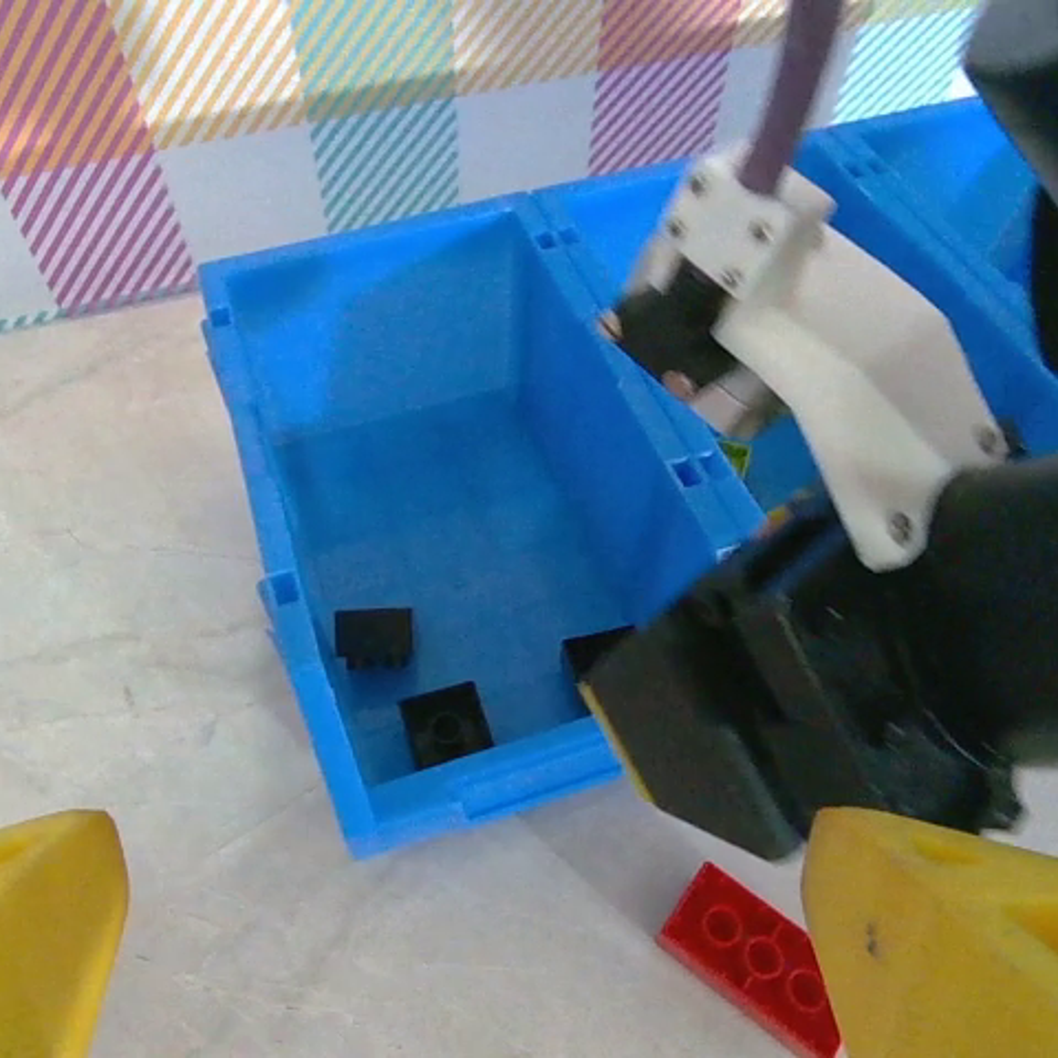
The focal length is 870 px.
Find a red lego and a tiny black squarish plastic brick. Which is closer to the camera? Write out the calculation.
Red lego: at (724, 931), depth ≈ 30.1 cm
Tiny black squarish plastic brick: at (446, 721), depth ≈ 34.5 cm
Comparison: 30.1 < 34.5
Answer: red lego
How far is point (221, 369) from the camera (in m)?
0.337
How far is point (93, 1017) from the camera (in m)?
0.089
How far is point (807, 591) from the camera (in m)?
0.146
